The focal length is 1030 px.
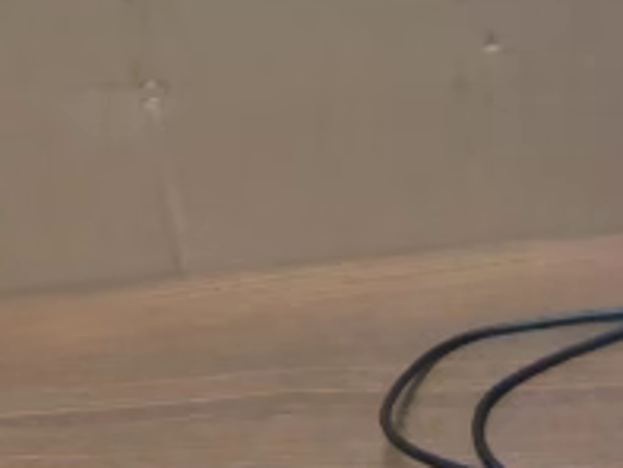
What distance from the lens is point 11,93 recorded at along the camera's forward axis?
62.1 cm

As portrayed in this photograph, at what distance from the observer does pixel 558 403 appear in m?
0.468

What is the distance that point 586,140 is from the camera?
0.610 m

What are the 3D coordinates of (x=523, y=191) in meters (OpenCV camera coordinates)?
(0.114, -0.023, 0.623)

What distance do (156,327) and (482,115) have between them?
0.216 metres

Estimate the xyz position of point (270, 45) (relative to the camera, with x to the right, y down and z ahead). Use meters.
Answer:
(-0.026, -0.106, 0.602)

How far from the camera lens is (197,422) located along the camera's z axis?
489 mm

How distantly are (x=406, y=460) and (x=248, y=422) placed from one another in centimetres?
8.0

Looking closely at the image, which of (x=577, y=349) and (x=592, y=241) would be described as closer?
(x=577, y=349)

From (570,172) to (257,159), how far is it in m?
0.173

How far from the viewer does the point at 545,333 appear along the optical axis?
0.525 meters

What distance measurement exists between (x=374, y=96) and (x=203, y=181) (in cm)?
11.2

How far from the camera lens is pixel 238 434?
475 millimetres

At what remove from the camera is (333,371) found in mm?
518

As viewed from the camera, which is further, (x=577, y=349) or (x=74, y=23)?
(x=74, y=23)

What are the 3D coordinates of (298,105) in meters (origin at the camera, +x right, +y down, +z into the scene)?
(-0.010, -0.073, 0.613)

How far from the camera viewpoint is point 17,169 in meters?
0.640

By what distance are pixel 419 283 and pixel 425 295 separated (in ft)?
0.051

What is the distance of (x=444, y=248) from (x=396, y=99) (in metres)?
0.094

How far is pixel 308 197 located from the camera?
24.92 inches
